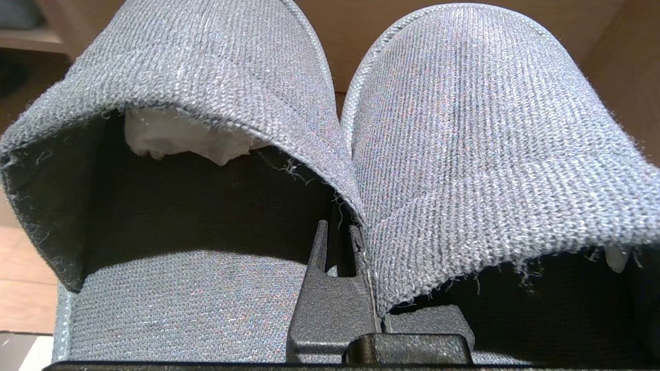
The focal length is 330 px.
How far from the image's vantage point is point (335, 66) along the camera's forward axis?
1096mm

